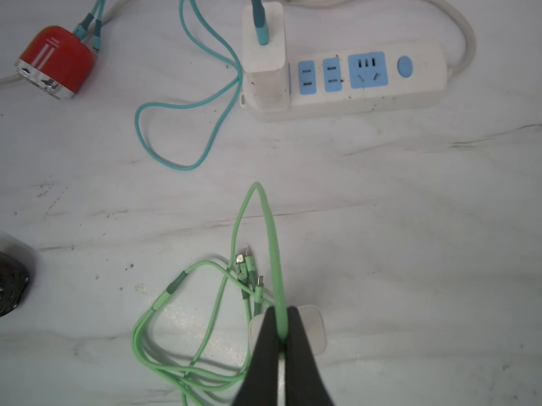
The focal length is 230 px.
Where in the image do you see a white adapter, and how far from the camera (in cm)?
(264,53), 16.3 cm

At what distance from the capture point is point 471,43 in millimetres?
222

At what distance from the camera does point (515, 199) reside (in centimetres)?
19.9

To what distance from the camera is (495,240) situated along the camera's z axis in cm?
19.8

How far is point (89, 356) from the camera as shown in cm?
24.1

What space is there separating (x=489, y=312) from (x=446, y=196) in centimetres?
9.9

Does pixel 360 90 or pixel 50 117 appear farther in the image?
pixel 50 117

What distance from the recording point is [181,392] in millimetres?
220

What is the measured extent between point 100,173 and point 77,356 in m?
0.18

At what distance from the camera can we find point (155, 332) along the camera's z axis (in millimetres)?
234

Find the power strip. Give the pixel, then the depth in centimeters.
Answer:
(403, 80), 20.0 centimeters

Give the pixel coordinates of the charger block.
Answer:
(311,327)

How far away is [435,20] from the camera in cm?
23.2

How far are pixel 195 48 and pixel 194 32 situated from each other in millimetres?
22

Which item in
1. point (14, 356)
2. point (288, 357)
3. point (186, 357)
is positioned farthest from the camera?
point (14, 356)

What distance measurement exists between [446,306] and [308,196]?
153mm

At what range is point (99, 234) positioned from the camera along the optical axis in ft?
0.84

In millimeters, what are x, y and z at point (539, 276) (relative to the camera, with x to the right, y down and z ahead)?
(234, 60, 189)

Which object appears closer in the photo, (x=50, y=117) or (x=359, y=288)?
(x=359, y=288)

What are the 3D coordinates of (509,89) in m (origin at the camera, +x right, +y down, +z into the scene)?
(0.239, -0.106, 0.212)

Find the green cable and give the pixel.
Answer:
[269,217]
